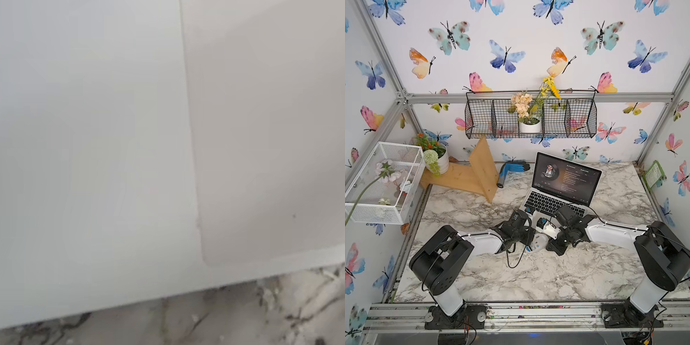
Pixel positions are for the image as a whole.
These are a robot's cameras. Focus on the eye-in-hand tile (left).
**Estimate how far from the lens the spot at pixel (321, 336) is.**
0.122 metres

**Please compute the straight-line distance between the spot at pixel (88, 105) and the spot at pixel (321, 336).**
0.082 metres

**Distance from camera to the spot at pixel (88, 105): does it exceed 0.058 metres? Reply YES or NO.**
YES

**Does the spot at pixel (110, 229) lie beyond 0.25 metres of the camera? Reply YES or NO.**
NO

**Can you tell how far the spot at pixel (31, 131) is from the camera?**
0.134 metres

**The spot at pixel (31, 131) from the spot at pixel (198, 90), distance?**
0.042 metres

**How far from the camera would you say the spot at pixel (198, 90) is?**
0.130 metres

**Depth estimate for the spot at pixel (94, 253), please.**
0.127 metres

